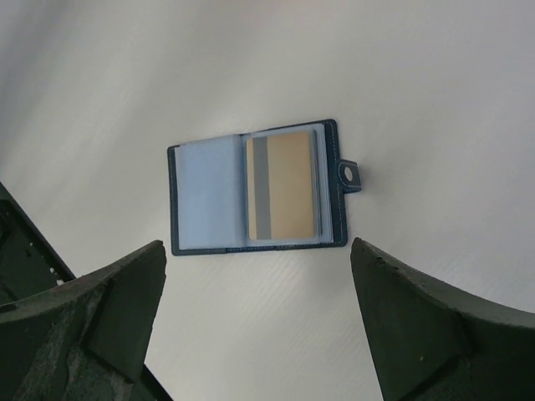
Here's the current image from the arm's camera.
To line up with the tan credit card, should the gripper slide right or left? right
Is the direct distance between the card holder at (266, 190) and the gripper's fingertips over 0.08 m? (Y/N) Y
